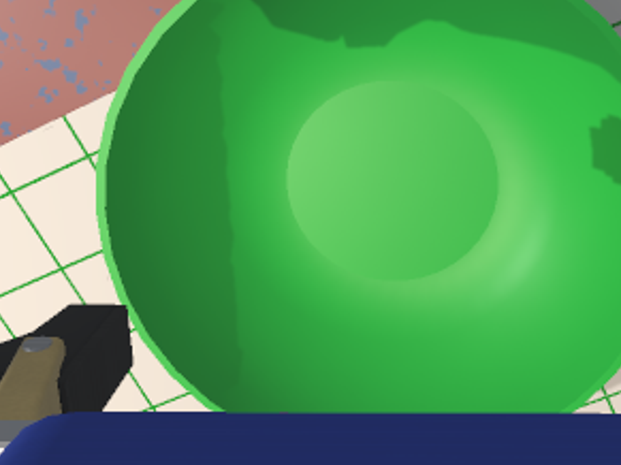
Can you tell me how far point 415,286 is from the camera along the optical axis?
30.8cm

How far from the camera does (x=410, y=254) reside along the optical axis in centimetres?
30.3

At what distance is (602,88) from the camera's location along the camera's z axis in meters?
0.242

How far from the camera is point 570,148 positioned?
26.7cm

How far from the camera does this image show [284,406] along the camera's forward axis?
29.8 centimetres

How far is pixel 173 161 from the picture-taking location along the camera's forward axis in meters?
0.280

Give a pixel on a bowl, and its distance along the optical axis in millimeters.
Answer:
[387,182], 294 millimeters
